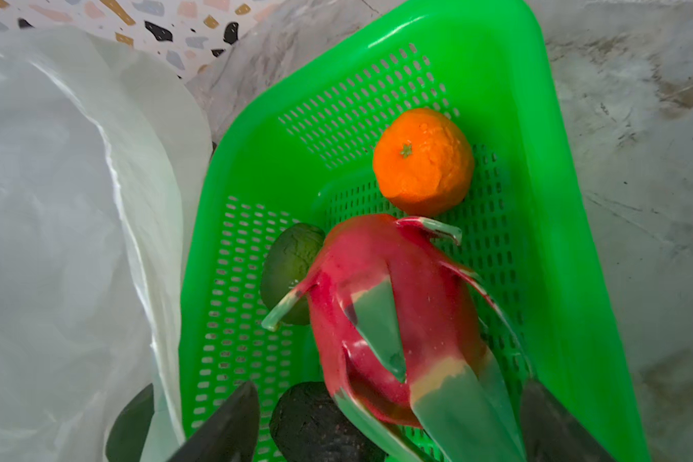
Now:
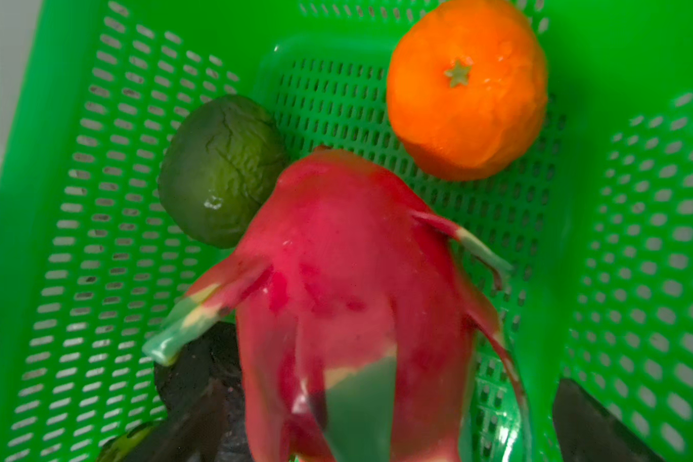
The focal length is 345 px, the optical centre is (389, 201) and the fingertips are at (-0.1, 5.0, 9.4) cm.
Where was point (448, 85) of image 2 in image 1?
[403, 158]
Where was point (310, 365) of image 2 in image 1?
[343, 295]
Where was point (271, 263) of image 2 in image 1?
[321, 268]
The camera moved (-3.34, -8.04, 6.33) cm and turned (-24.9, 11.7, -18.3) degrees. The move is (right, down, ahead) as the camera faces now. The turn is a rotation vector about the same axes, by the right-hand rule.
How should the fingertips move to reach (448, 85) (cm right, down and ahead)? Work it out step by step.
Same point in image 1: (403, 158)
Lens distortion: small
Corrected for the turn = (403, 158) rotated by (24.9, -11.7, 18.3) degrees = (371, -18)
Shift in y = -18 - 85 = -103 px
Pixels from centre = -18 - 201 = -219 px
Depth = (focal length * move down - pixels from centre * move ahead) / shift = (345 * (-8.04) - (-219) * 6.33) / (-103) = (-2773.8 - (-1386.27)) / (-103) = -1387.53 / (-103) = 13.5 cm
Right of the camera ≈ 2.3 cm
Down from the camera ≈ -4.2 cm
From the fingertips = (right, down, depth) - fingertips = (2.3, -4.2, 13.5) - (-0.1, 5.0, 9.4) = (2.4, -9.2, 4.1) cm
Between the fingers? no
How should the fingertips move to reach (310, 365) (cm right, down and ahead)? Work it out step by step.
Same point in image 1: (343, 295)
Lens distortion: small
Corrected for the turn = (343, 295) rotated by (24.9, -11.7, 18.3) degrees = (265, 113)
Shift in y = 113 - 365 = -252 px
Pixels from centre = 113 - 201 = -88 px
Depth = (focal length * move down - pixels from centre * move ahead) / shift = (345 * (-8.04) - (-88) * 6.33) / (-252) = (-2773.8 - (-557.04)) / (-252) = -2216.76 / (-252) = 8.8 cm
Right of the camera ≈ -2.0 cm
Down from the camera ≈ 3.9 cm
From the fingertips = (right, down, depth) - fingertips = (-2.0, 3.9, 8.8) - (-0.1, 5.0, 9.4) = (-1.9, -1.1, -0.6) cm
Between the fingers? maybe
